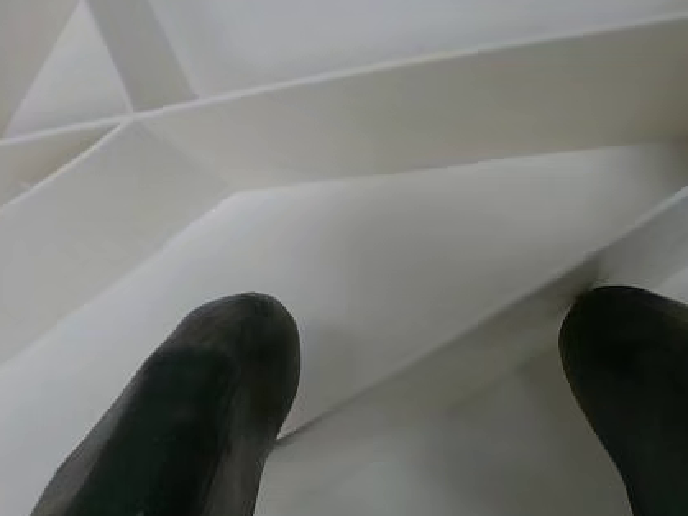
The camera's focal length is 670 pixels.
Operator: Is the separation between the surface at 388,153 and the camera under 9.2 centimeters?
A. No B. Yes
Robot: A
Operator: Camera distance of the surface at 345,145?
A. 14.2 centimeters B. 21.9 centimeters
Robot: A
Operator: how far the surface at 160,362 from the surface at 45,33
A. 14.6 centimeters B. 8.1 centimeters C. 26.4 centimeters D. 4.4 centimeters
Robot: A
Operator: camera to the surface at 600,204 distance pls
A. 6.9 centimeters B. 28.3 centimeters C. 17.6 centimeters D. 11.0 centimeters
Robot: D
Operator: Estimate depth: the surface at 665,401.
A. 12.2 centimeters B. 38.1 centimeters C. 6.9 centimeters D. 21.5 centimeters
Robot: C
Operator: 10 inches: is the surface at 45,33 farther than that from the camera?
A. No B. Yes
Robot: A
